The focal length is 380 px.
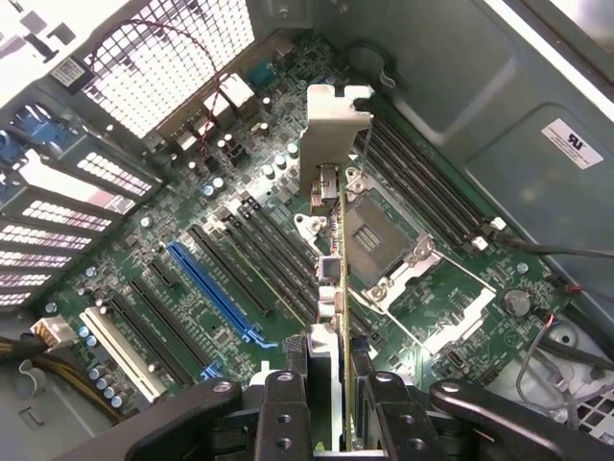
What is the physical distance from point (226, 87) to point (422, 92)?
0.14 metres

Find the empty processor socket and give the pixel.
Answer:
(370, 239)

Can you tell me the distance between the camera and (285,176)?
0.30 m

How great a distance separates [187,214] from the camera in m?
0.30

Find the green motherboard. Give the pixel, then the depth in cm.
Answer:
(239, 259), 29.7 cm

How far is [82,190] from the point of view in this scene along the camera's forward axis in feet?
0.77

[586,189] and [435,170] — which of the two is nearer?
[586,189]

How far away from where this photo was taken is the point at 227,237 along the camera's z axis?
273 millimetres

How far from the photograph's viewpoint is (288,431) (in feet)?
0.26

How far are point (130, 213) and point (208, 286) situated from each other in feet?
0.29

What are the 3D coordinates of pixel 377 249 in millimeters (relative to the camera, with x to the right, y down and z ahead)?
(56, 11, 296)

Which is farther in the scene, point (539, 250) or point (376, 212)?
point (376, 212)

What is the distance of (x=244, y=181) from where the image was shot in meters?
0.30

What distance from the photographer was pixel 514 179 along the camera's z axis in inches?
10.03

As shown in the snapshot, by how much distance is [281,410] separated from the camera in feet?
0.29

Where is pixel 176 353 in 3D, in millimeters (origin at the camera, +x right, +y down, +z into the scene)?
(-100, 92, 291)

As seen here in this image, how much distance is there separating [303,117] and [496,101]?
148mm

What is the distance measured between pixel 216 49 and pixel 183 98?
0.139 ft

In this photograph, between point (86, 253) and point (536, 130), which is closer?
point (536, 130)
